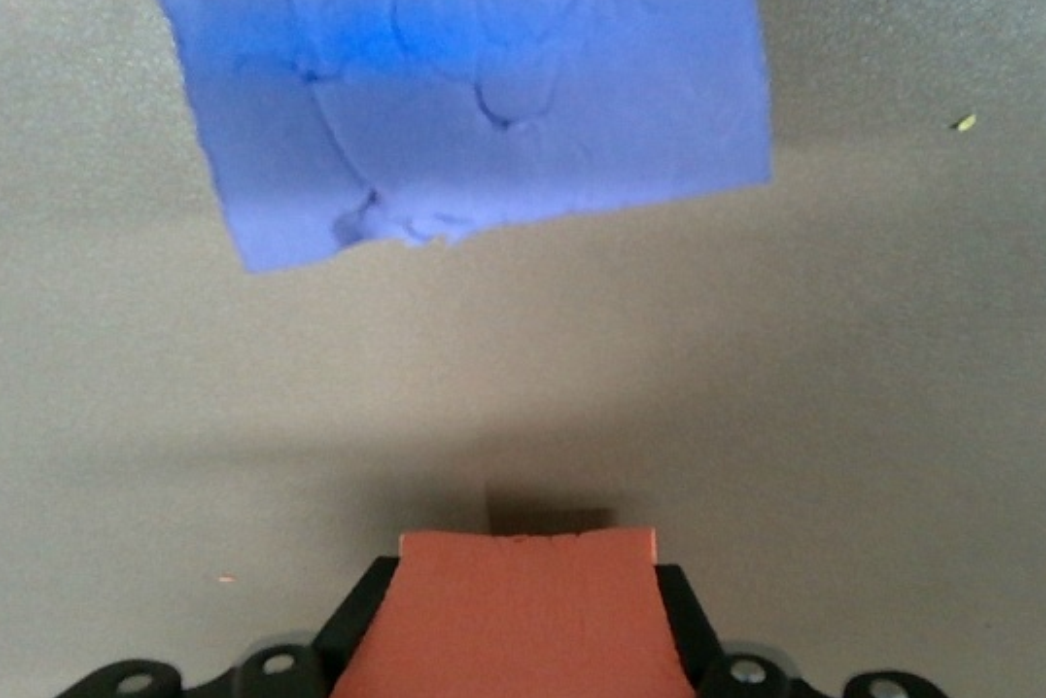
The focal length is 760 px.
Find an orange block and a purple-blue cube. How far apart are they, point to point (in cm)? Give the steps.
Orange block: pixel (516, 671), depth ≈ 12.2 cm
Purple-blue cube: pixel (428, 51), depth ≈ 7.4 cm
Difference across the image ≈ 8.2 cm
Depth difference = 12.2 - 7.4 = 4.8 cm
Distance = √(difference across the image² + depth difference²) = √(8.2² + 4.8²) = 9.5 cm
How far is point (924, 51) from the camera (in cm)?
13.4
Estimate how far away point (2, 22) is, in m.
0.128
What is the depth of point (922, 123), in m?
0.138
